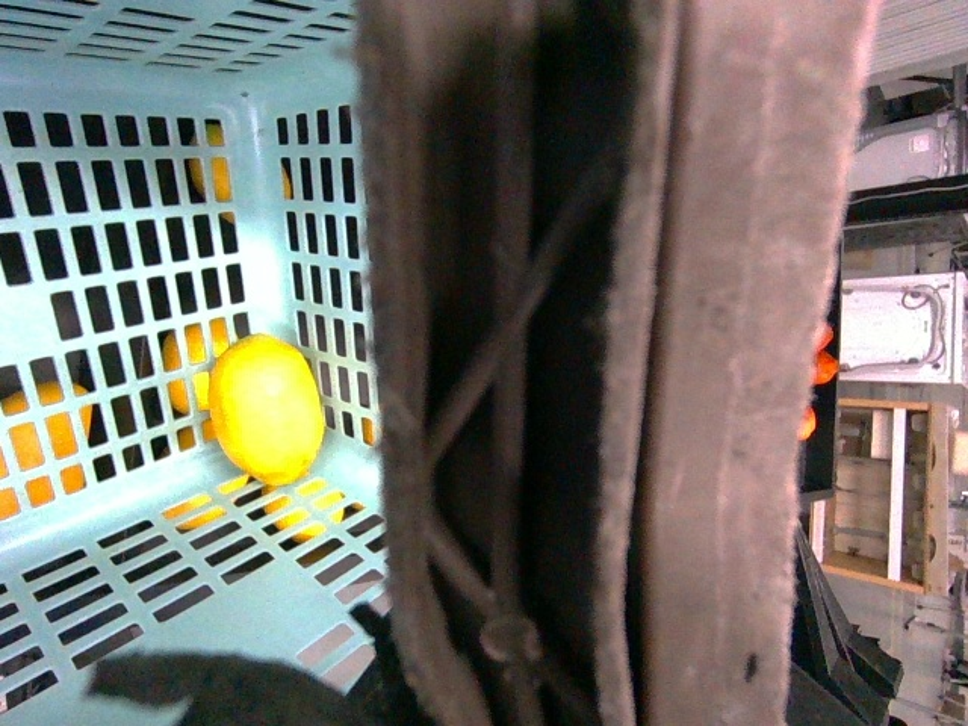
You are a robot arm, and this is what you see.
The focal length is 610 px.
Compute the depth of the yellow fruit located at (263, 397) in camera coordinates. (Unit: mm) 313 mm or so.
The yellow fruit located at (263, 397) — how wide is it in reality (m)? Looks like 0.056 m.
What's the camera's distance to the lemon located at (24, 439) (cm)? 27.6 cm from the camera.
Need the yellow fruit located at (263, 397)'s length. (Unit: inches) 3.2 in.
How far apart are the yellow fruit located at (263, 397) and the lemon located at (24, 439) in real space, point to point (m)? Looks like 0.106 m.
